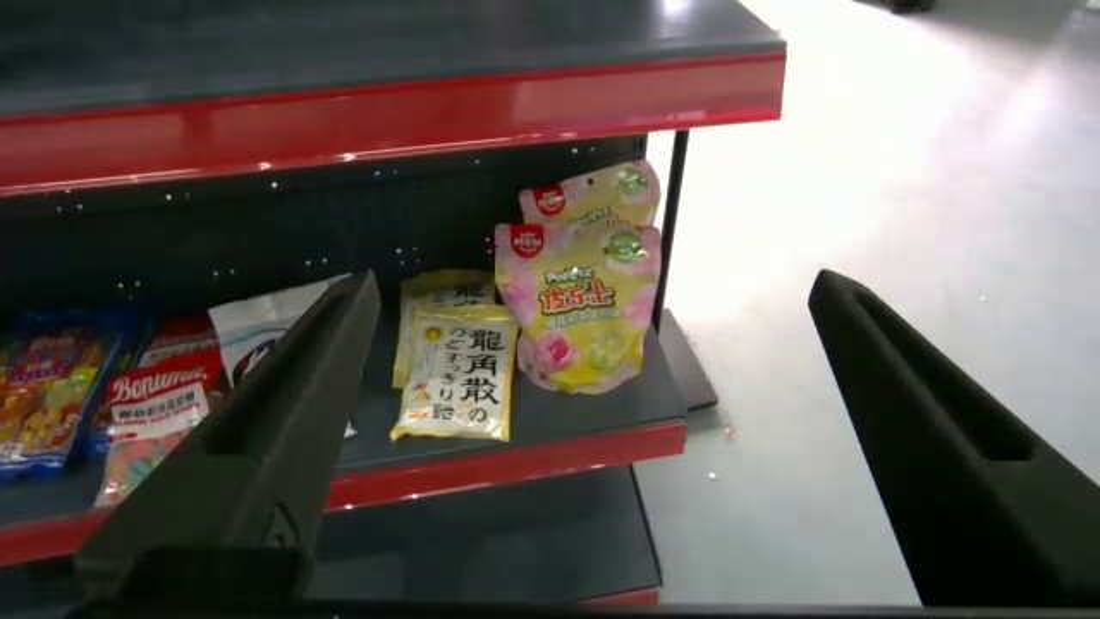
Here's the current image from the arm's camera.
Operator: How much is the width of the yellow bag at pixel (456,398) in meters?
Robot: 0.118
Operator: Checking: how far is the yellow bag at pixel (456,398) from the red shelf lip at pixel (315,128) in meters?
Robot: 0.384
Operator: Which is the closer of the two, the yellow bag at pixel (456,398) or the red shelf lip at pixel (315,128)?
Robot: red shelf lip
